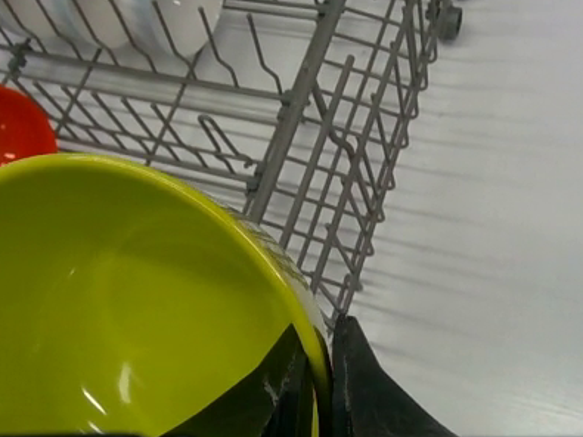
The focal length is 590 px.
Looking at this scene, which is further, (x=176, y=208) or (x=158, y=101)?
(x=158, y=101)

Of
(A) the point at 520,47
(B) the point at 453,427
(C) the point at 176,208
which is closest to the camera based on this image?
(C) the point at 176,208

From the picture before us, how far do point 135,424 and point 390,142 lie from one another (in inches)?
14.60

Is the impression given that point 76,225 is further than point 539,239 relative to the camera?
No

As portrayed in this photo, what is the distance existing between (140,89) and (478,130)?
323 millimetres

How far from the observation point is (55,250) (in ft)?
0.554

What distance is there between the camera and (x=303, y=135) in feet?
1.748

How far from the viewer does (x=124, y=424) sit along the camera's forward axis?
181mm

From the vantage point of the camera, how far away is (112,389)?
0.600 feet

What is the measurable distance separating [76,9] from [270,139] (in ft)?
0.662

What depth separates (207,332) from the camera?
0.176 m

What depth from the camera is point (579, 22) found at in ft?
1.699

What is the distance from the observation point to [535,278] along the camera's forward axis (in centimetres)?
44.2

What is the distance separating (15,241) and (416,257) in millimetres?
362

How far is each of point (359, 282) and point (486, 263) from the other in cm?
10.4

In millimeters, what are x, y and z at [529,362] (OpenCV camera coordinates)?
(179, 109, 420)

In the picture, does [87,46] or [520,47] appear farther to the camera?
[87,46]

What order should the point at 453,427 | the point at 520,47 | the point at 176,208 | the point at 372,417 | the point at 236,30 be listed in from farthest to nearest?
1. the point at 236,30
2. the point at 520,47
3. the point at 453,427
4. the point at 176,208
5. the point at 372,417

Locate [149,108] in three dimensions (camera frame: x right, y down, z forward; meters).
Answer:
(-0.134, -0.104, 0.577)

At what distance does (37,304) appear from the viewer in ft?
0.574

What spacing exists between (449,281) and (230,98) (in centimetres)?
26.5

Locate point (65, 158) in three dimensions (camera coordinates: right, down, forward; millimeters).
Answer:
(-48, -13, 131)

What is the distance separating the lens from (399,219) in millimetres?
492
